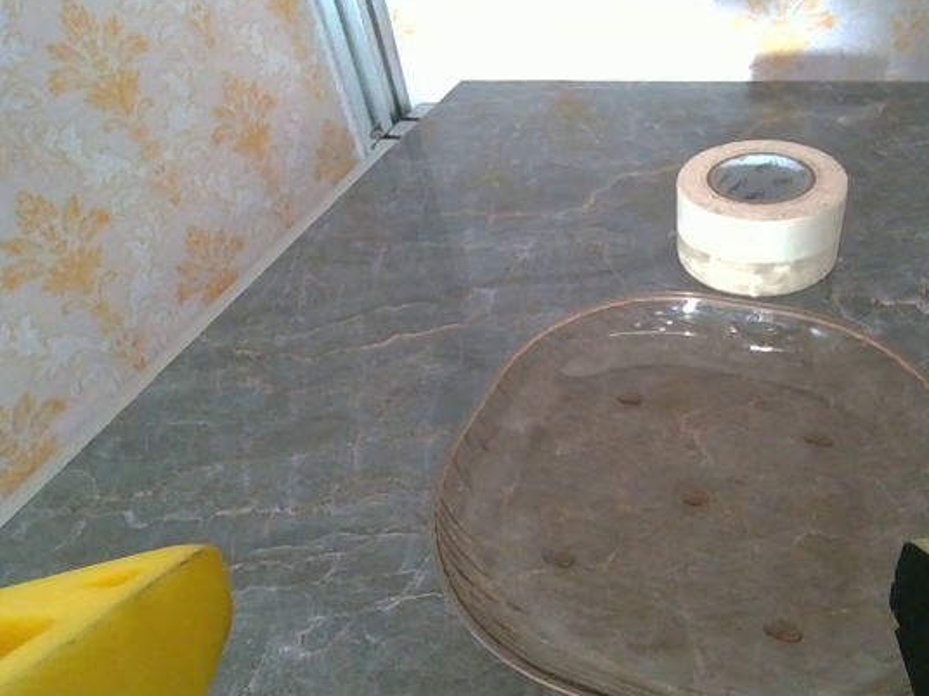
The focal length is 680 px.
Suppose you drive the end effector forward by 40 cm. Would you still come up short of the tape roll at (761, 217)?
No.
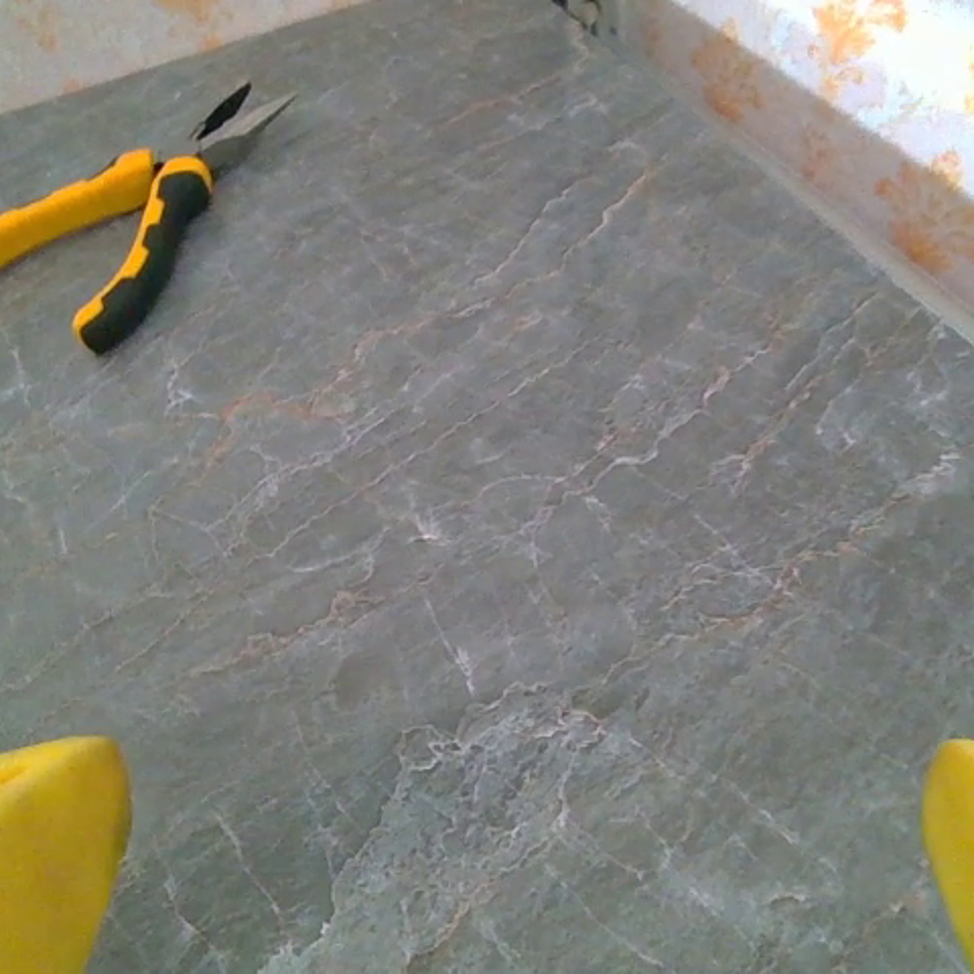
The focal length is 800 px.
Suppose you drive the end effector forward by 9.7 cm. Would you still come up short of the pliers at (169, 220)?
Yes.
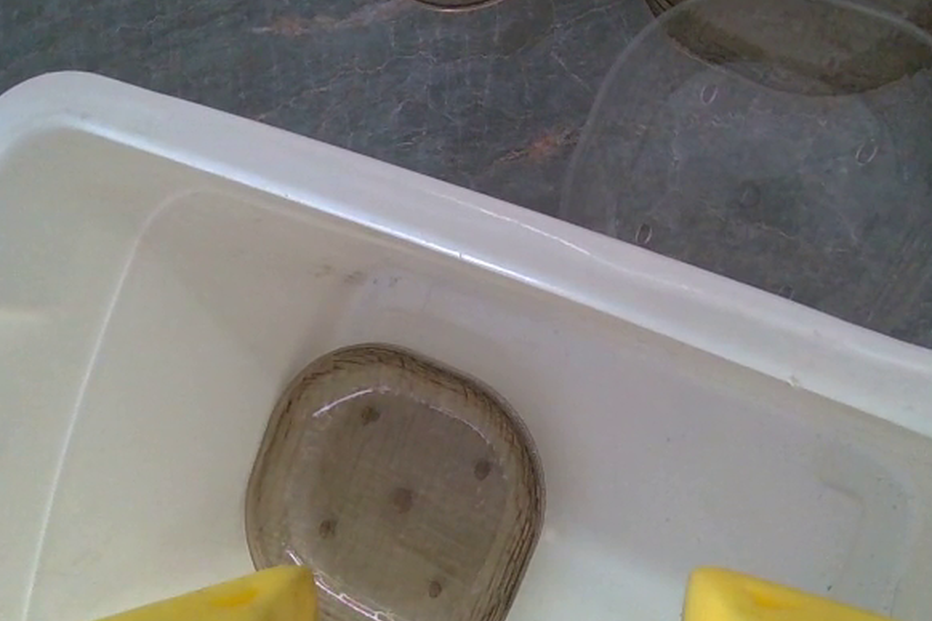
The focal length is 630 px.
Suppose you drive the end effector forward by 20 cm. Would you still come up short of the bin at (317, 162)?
No.
